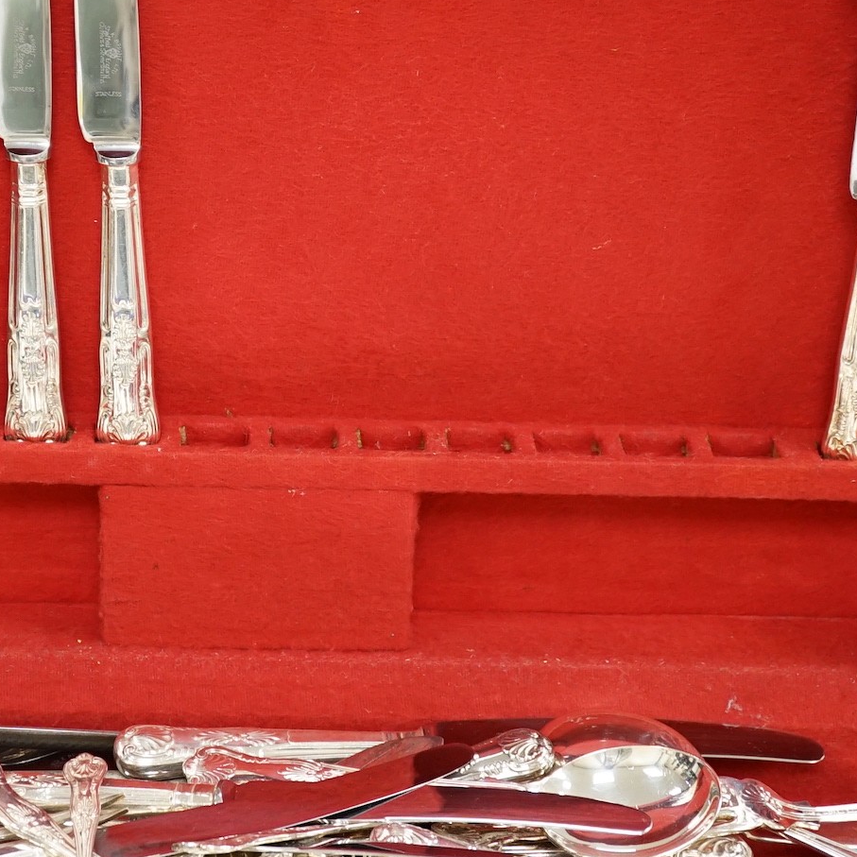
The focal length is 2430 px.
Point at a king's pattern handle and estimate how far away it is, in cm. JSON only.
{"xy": [123, 316], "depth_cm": 83.0}
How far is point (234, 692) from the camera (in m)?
0.85
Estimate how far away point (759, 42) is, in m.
0.81
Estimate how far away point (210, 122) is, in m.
0.82
